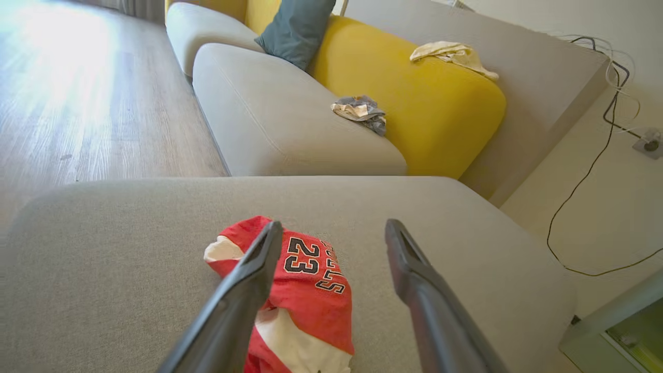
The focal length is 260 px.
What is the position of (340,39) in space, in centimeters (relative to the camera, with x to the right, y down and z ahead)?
(4.9, -75.6, 130.9)

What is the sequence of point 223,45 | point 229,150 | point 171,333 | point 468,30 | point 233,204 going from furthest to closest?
point 223,45 → point 468,30 → point 229,150 → point 233,204 → point 171,333

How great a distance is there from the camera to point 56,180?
744 millimetres

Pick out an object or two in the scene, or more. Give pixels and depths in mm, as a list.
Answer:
- dark teal pillow [298,30]: 1400 mm
- jersey [305,290]: 226 mm
- yellow cushion [414,104]: 954 mm

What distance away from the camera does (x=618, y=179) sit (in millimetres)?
865

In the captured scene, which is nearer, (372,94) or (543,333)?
(543,333)

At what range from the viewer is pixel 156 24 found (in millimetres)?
2412

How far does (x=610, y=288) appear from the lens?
901 mm

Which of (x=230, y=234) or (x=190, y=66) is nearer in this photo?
(x=230, y=234)

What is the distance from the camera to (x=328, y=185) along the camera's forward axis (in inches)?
21.61

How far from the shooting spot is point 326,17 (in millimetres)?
1393

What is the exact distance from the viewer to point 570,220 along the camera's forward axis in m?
0.976

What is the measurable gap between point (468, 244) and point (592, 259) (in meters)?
0.791

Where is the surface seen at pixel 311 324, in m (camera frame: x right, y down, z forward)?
(-0.016, 0.115, 0.212)

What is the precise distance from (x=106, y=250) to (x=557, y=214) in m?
1.366

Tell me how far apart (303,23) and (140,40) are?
1.441 meters

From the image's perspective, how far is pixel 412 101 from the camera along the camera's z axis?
0.965 metres

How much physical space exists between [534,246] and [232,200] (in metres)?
0.750
